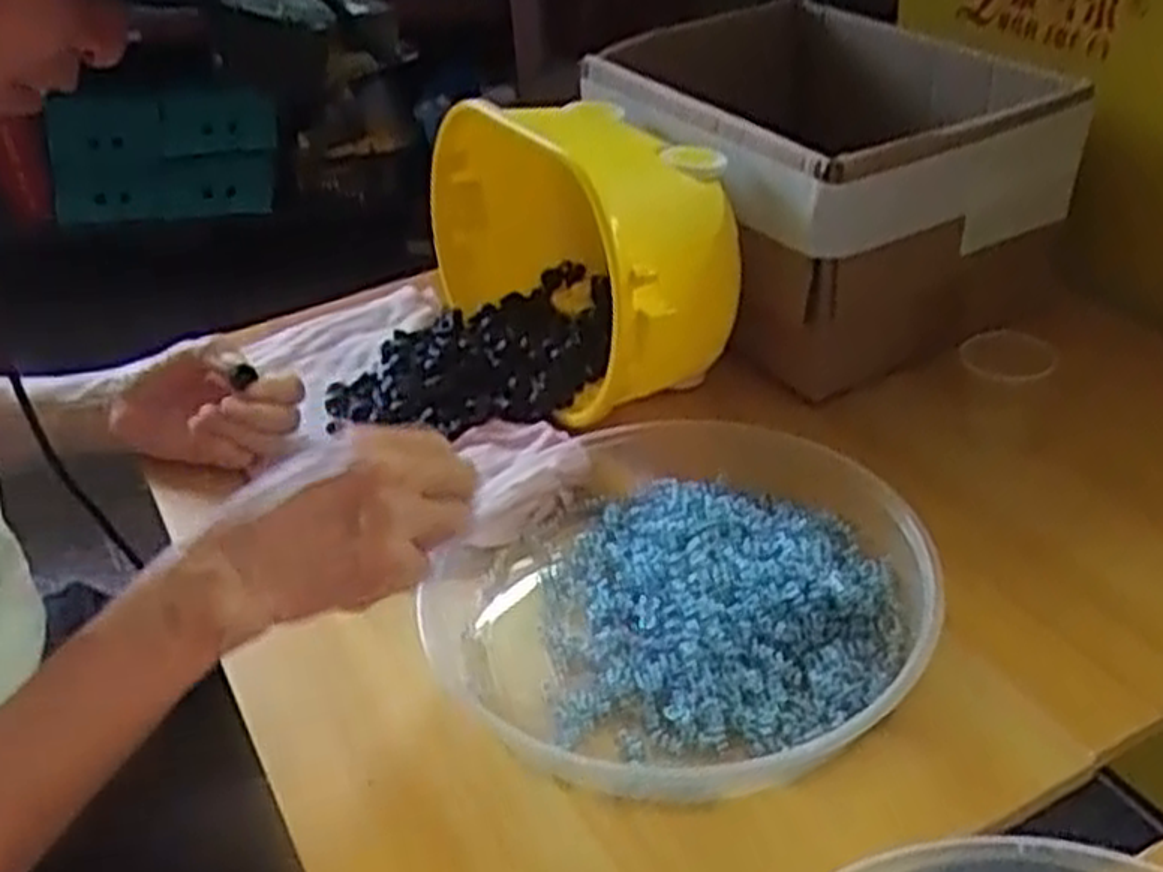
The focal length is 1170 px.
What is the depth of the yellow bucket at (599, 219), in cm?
74.3
